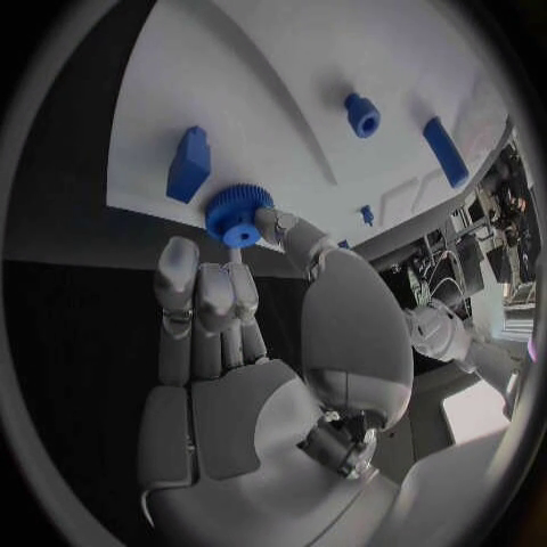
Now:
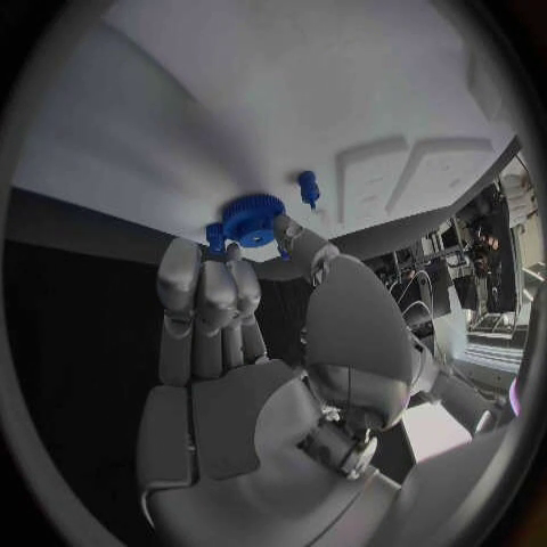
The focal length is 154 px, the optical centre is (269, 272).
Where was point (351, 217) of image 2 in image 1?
[388, 221]
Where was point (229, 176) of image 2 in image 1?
[327, 212]
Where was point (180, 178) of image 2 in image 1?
[302, 215]
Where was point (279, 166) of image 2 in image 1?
[353, 204]
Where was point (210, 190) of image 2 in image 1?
[314, 220]
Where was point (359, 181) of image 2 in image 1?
[393, 203]
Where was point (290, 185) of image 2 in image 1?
[355, 211]
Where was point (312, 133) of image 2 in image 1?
[371, 189]
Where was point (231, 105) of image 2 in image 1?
[342, 184]
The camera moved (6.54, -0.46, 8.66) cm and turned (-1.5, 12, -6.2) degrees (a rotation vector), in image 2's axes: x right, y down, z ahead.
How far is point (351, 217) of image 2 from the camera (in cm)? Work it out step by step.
Same point in image 1: (388, 221)
Lens distortion: too large to triangulate
Depth by eye ~ 16.1 cm
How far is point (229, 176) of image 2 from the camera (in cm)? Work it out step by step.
Same point in image 1: (327, 212)
Lens distortion: too large to triangulate
Depth by eye ~ 9.3 cm
